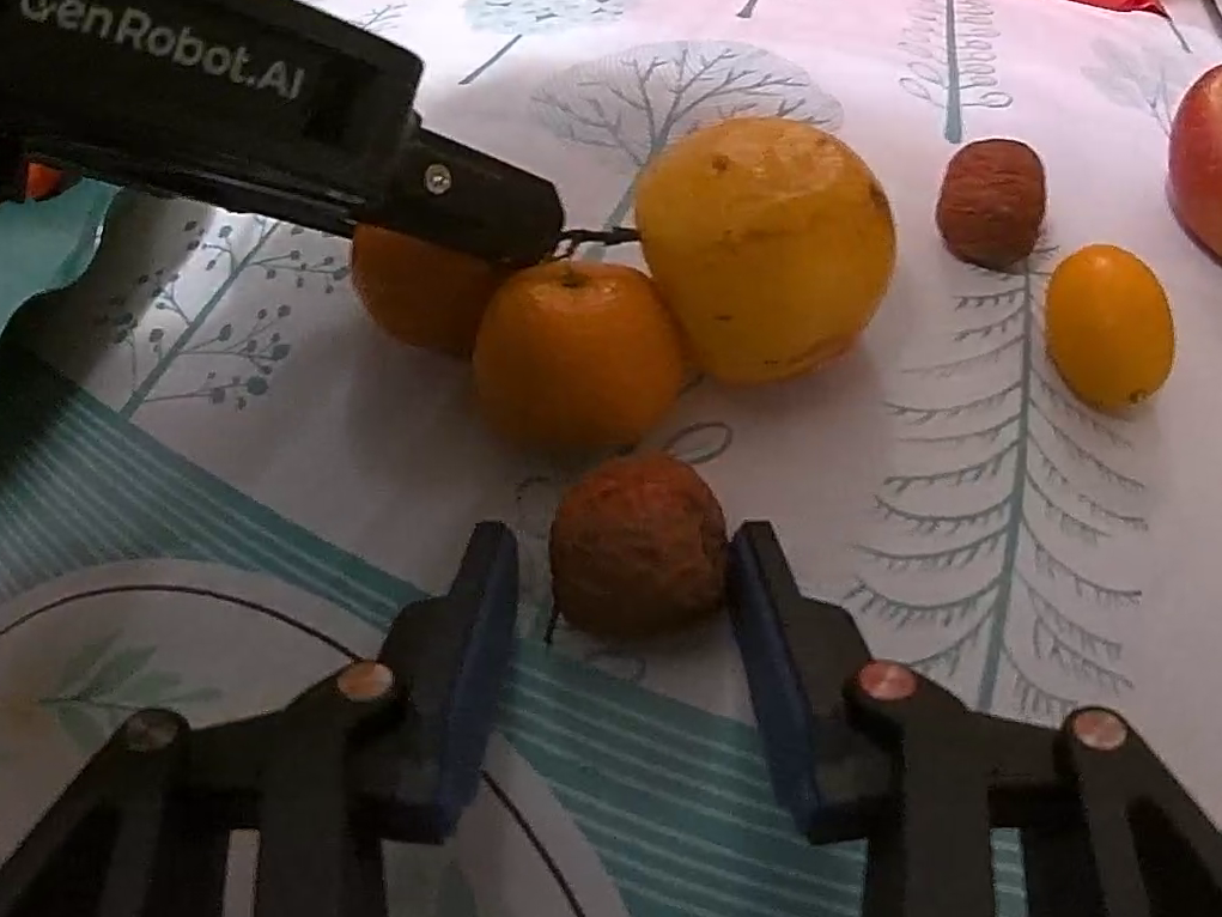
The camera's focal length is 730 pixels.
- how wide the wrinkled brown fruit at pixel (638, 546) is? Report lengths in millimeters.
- Approximately 27 mm.
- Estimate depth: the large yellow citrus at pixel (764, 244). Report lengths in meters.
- Roughly 0.122 m.
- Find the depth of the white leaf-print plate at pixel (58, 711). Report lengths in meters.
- 0.109 m from the camera.
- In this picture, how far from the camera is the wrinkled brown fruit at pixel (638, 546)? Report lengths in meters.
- Maybe 0.104 m.
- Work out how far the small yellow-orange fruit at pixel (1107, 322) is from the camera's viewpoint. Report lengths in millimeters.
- Its depth is about 128 mm.
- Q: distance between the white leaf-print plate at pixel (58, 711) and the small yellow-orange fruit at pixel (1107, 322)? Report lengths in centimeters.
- About 24.0 cm.
